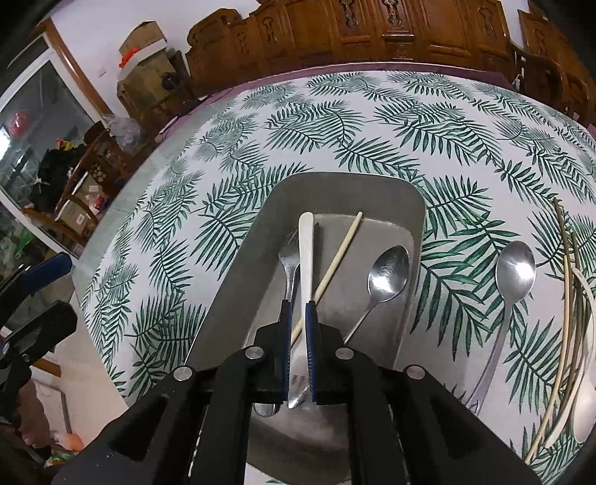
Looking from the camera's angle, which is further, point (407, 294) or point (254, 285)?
point (254, 285)

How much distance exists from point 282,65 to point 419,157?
4.230 ft

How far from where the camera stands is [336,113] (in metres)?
0.339

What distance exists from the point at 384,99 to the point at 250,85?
3.656ft

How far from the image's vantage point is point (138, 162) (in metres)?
1.208

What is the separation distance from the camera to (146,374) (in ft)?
0.646

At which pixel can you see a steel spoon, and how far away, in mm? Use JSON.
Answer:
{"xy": [388, 273], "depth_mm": 153}

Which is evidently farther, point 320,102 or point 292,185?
point 320,102

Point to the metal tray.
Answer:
(417, 224)

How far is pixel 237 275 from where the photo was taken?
16.6 centimetres

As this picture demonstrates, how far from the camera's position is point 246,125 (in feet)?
1.417

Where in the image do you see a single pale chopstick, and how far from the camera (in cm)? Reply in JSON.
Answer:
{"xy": [335, 260], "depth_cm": 18.8}

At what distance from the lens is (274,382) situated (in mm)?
68

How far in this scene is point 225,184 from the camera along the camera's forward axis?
0.324m

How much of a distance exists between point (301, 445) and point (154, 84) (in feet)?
6.715

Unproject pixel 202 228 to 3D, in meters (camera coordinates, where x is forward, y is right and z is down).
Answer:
(0.287, -0.126, -0.031)

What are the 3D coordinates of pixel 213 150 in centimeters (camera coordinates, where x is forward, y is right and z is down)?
(41.7, -17.1, -20.7)

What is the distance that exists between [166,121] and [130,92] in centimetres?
46.1

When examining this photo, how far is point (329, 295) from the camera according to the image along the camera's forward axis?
0.180m

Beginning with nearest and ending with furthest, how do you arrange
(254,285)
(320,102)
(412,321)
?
(412,321) < (254,285) < (320,102)

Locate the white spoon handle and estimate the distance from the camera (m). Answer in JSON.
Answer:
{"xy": [306, 253], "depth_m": 0.180}

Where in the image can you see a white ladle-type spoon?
(584,406)
